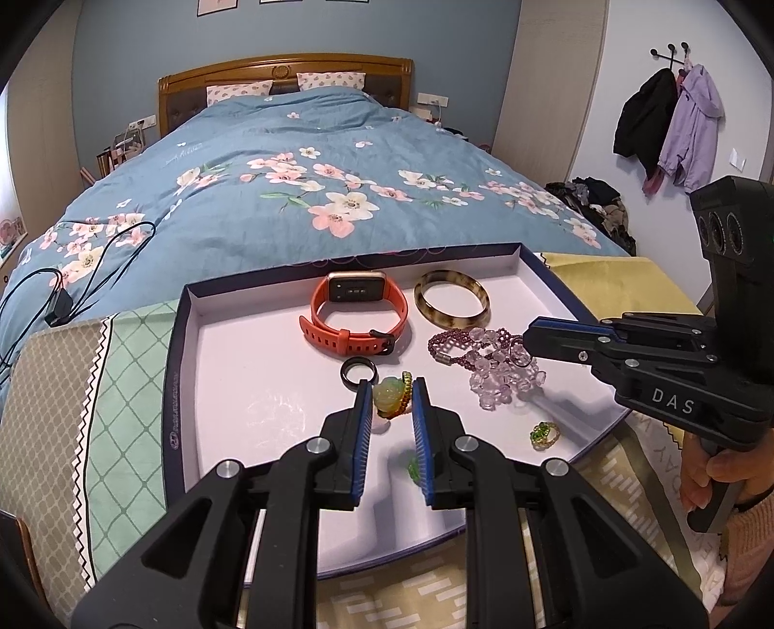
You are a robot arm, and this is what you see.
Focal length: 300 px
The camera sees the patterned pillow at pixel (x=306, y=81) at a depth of 140 centimeters.
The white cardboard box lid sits 16 centimeters from the camera.
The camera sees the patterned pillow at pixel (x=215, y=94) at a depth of 124 centimeters.
